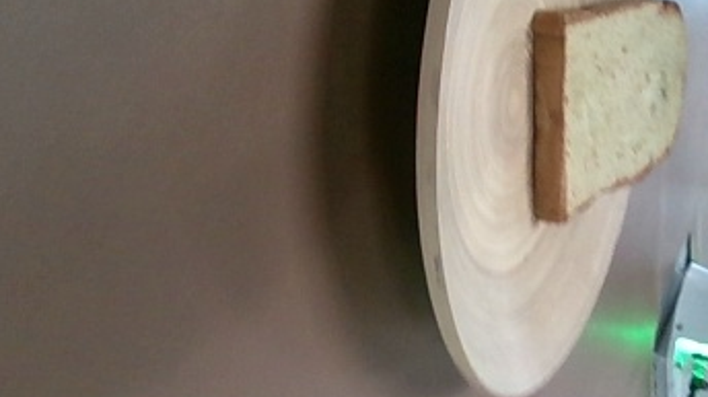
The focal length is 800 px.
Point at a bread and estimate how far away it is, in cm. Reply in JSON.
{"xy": [610, 60], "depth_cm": 44.0}
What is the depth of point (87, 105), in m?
0.193
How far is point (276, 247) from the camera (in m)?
0.268
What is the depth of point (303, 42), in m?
0.263
